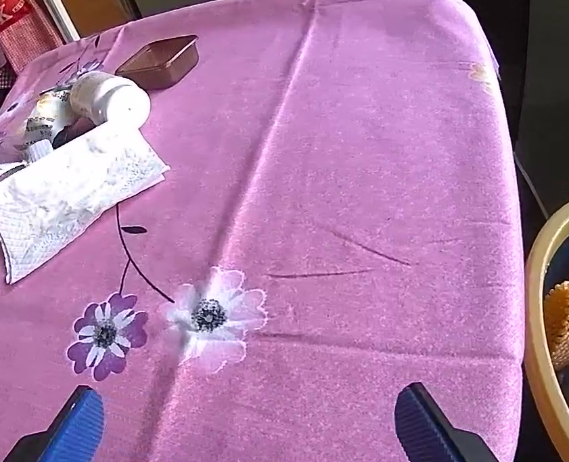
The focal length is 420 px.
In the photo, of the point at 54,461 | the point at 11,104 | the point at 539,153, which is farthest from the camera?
the point at 539,153

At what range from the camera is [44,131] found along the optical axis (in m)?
0.32

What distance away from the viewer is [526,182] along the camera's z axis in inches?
41.36

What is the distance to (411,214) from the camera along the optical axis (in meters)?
0.20

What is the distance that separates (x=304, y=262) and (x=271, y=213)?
0.04 m

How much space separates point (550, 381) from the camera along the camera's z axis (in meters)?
0.17

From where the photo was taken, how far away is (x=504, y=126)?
0.784 ft

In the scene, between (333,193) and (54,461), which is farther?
(333,193)

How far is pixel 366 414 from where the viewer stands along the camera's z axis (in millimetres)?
140

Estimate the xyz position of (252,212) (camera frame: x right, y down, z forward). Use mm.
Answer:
(-17, -10, 223)

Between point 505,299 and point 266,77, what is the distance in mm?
253

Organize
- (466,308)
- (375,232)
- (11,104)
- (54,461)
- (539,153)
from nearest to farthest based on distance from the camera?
(54,461) < (466,308) < (375,232) < (11,104) < (539,153)

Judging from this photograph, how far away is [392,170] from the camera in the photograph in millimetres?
224

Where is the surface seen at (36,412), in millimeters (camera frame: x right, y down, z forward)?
(-120, 86, 163)

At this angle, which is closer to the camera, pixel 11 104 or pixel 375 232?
pixel 375 232

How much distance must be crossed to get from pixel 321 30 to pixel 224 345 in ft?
1.07

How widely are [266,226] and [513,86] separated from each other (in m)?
1.12

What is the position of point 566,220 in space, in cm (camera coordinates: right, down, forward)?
(18.7, -1.3, 23.1)

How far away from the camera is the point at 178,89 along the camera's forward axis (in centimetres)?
35.2

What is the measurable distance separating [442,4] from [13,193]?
411 millimetres

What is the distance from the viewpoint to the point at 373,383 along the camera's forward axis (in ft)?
0.49

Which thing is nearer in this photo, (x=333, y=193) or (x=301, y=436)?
(x=301, y=436)

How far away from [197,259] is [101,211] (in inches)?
3.42
